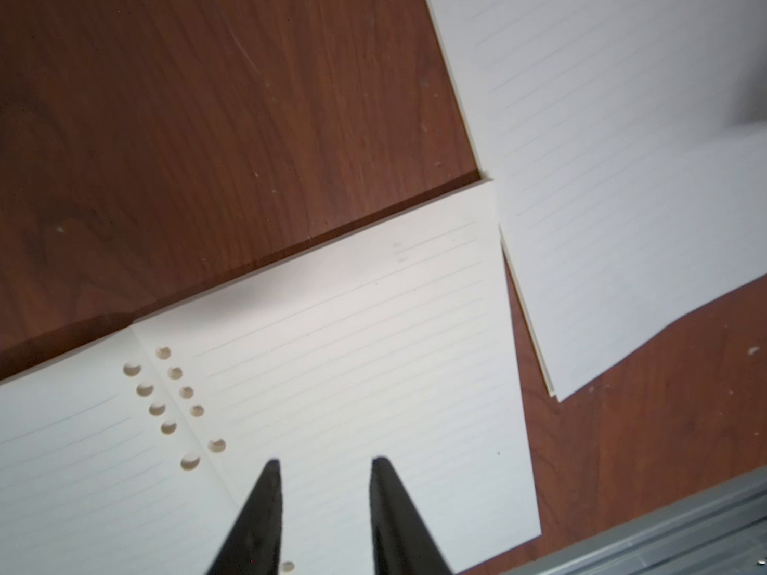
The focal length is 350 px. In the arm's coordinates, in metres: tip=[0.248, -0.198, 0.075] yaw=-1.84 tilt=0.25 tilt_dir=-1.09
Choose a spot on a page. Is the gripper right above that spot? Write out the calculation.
Page: pixel (343, 359)
Where the gripper would land: (306, 346)
Offset right in the picture ≈ 0.016 m
Offset up in the picture ≈ -0.007 m
Picture right, in the arm's axes = (cos(yaw), sin(yaw)) = (cos(-1.84), sin(-1.84)) = (-0.266, -0.964)
Picture up, in the arm's axes = (-sin(yaw), cos(yaw)) = (0.964, -0.266)
Move = offset right · picture right + offset up · picture up = 0.016 · (-0.266, -0.964) + (-0.007) · (0.964, -0.266) = (-0.011, -0.014) m
Goal = tip + move = (0.248, -0.198) + (-0.011, -0.014) = (0.237, -0.212) m
Length of the move = √((-0.011)² + (-0.014)²) = 0.018 m
Lined up (within 0.02 m)? 0.018 < 0.02, so yes
